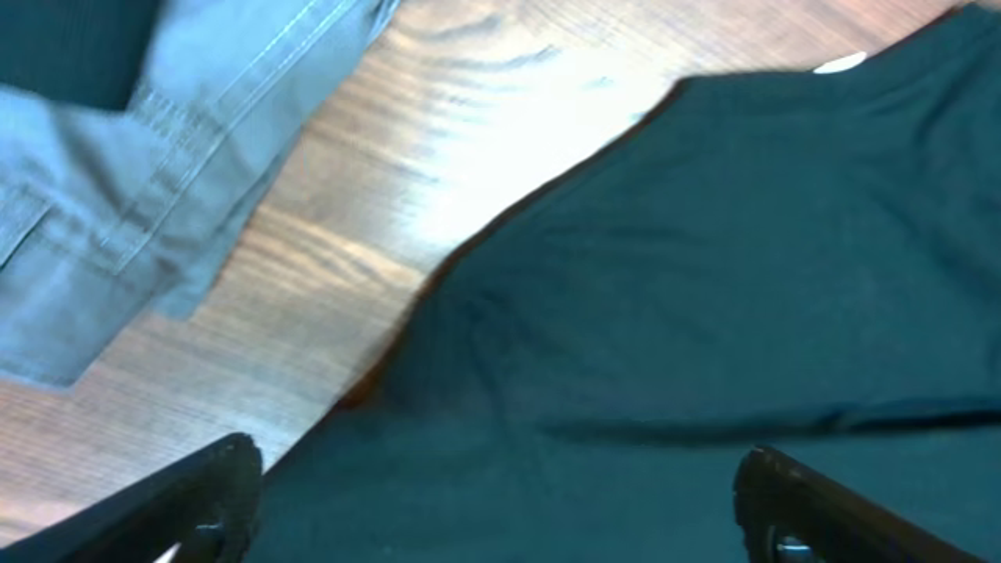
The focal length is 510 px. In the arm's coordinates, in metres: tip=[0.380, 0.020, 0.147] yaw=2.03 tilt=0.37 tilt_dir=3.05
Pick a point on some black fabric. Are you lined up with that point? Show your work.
Black fabric: pixel (731, 296)
Spot straight below the gripper: (437, 306)
Error right in the picture ≈ 0.159 m
Error up in the picture ≈ 0.002 m
Picture right, in the arm's axes = (cos(yaw), sin(yaw)) = (cos(2.03), sin(2.03)) = (-0.443, 0.896)
Picture up, in the arm's axes = (-sin(yaw), cos(yaw)) = (-0.896, -0.443)
Move = error right * picture right + error up * picture up = 0.159 * (-0.443, 0.896) + 0.002 * (-0.896, -0.443) = (-0.072, 0.142) m
Goal = tip + move = (0.380, 0.020) + (-0.072, 0.142) = (0.308, 0.162) m
Length of the move = sqrt((-0.072)^2 + 0.142^2) = 0.159 m
Lined up (within 0.02 m)? 0.159 >= 0.02, so no
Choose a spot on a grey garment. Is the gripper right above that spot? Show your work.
Grey garment: pixel (133, 186)
Spot straight below the gripper: (437, 306)
Error right in the picture ≈ -0.101 m
Error up in the picture ≈ 0.053 m
Picture right, in the arm's axes = (cos(yaw), sin(yaw)) = (cos(2.03), sin(2.03)) = (-0.443, 0.896)
Picture up, in the arm's axes = (-sin(yaw), cos(yaw)) = (-0.896, -0.443)
Move = error right * picture right + error up * picture up = -0.101 * (-0.443, 0.896) + 0.053 * (-0.896, -0.443) = (-0.003, -0.114) m
Goal = tip + move = (0.380, 0.020) + (-0.003, -0.114) = (0.377, -0.094) m
Length of the move = sqrt((-0.003)^2 + (-0.114)^2) = 0.114 m
Lined up (within 0.02 m)? 0.114 >= 0.02, so no
